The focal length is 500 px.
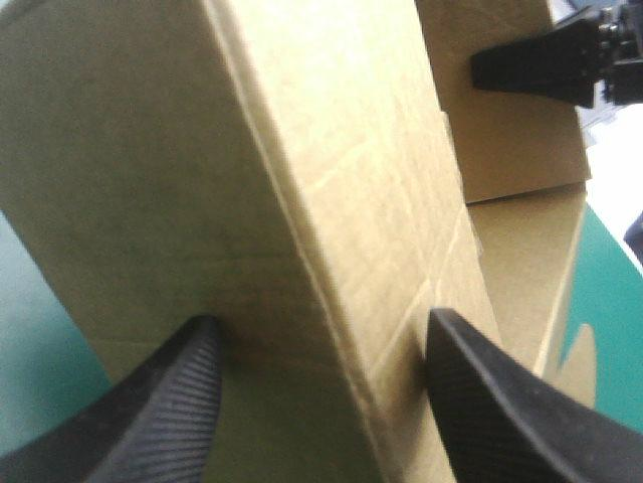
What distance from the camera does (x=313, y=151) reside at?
3.80 inches

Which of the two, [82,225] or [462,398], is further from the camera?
[82,225]

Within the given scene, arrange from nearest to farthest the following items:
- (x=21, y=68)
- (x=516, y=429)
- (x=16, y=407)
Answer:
(x=516, y=429) < (x=21, y=68) < (x=16, y=407)

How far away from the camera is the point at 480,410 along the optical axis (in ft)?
0.280

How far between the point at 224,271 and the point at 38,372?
225mm

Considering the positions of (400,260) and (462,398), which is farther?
(400,260)

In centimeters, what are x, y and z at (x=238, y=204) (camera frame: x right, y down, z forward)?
(-1.5, -0.2, 9.5)

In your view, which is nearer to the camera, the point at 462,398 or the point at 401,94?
the point at 462,398

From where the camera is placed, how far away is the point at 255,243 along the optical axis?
0.098m

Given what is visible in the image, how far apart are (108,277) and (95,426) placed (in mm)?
68

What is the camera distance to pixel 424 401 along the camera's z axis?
0.420ft

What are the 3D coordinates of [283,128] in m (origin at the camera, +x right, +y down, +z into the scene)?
(-0.006, -0.016, 0.088)

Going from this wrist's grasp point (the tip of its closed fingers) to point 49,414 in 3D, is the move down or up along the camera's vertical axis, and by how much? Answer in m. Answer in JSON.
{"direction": "down", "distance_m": 0.074}

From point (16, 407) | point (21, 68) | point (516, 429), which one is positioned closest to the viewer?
point (516, 429)

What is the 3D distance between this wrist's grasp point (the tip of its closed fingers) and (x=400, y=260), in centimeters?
3.0

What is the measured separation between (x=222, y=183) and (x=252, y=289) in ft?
0.080

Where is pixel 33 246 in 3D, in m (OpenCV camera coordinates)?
(-0.085, 0.009, 0.150)

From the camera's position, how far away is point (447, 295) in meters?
0.160

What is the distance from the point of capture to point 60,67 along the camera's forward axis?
10.4cm

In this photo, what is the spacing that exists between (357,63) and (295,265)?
0.185ft

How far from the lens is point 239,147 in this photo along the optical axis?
88 millimetres

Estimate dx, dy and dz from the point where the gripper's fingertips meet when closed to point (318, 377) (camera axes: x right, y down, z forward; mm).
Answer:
(-1, 3, -13)

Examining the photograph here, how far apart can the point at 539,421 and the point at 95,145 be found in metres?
0.099

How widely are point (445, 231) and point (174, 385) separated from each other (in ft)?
0.359

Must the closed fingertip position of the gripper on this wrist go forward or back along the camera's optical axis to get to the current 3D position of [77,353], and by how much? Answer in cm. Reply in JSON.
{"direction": "forward", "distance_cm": 16.7}

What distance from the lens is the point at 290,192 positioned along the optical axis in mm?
88

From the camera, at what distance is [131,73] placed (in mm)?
94
